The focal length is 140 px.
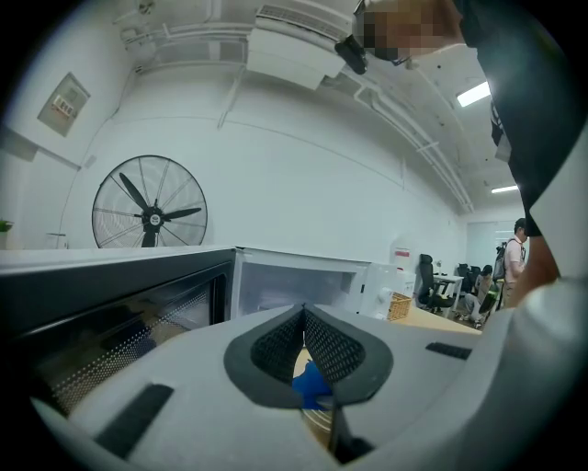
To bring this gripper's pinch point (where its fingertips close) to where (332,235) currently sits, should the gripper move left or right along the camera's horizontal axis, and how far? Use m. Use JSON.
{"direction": "right", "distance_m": 0.352}

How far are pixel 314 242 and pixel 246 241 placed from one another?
2.096ft

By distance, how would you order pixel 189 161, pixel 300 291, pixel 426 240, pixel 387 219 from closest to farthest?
pixel 300 291
pixel 189 161
pixel 387 219
pixel 426 240

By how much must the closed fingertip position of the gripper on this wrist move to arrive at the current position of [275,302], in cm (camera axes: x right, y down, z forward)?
(-8.9, 19.4, 37.1)

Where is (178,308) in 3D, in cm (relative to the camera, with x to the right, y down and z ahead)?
(-12.7, 7.9, 11.2)

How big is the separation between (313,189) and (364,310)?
121.5cm

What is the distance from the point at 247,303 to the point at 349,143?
193.1 centimetres

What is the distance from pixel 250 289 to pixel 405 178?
261.0cm

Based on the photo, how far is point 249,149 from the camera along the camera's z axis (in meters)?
1.16

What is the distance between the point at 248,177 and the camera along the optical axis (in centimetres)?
116.3

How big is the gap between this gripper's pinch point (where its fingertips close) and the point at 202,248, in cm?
13.9

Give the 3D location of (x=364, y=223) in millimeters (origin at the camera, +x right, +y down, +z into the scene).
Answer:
(789, -144, 1544)

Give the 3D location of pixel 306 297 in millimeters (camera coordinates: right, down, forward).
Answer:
(38, 259, 548)

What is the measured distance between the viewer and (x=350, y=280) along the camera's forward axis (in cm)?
34.9

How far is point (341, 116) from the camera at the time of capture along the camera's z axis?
4.794ft

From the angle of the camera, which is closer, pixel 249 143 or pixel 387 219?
pixel 249 143

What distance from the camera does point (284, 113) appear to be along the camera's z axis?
49.07 inches

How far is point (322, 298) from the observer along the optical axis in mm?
468

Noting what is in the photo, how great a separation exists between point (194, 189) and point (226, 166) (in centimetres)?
40.8

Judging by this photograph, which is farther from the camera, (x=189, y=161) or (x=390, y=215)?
(x=390, y=215)

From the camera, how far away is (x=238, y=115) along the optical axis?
1107 millimetres

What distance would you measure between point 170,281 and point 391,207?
2.19 metres

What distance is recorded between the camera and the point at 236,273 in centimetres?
26.0

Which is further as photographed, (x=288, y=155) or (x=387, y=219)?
(x=387, y=219)

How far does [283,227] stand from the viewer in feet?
4.14

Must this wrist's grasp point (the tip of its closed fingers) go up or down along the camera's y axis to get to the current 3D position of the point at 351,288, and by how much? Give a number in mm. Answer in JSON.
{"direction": "down", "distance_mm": 88}

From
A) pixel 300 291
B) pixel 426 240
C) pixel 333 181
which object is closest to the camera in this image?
pixel 300 291
